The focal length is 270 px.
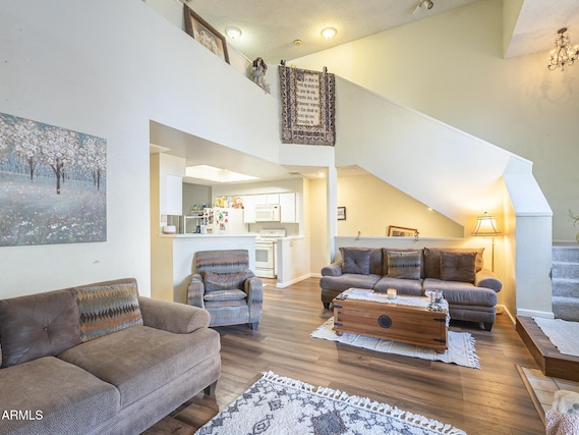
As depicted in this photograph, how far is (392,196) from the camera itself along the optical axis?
5999mm

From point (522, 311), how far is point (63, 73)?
17.2 ft

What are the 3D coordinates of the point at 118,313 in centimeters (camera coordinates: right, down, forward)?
(-131, 74, 213)

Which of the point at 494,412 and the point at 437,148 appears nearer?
the point at 494,412

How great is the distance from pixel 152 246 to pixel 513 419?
4014mm

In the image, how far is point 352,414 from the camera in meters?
1.80

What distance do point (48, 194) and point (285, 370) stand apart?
2335 mm

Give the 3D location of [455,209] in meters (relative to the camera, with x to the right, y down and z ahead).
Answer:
(2.75, -0.13, 4.46)

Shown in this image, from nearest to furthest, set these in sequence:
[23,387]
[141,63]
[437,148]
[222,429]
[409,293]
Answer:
1. [23,387]
2. [222,429]
3. [141,63]
4. [409,293]
5. [437,148]

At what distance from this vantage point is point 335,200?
17.2ft

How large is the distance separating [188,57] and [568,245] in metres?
5.61

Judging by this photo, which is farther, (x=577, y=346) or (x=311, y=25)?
(x=311, y=25)

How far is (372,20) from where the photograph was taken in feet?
17.5

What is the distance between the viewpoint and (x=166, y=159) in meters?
4.10

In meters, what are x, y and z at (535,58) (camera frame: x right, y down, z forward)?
(4.08, -2.63, 4.43)

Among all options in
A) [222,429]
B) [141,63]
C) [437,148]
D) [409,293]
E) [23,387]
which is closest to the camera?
[23,387]

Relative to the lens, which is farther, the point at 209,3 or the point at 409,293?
the point at 209,3

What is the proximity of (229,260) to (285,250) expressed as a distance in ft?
6.38

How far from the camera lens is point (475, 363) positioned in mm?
2423

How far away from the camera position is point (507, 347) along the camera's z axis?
272 centimetres

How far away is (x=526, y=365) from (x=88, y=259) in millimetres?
3921

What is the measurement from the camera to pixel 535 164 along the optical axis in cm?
447

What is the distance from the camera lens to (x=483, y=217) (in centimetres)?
392
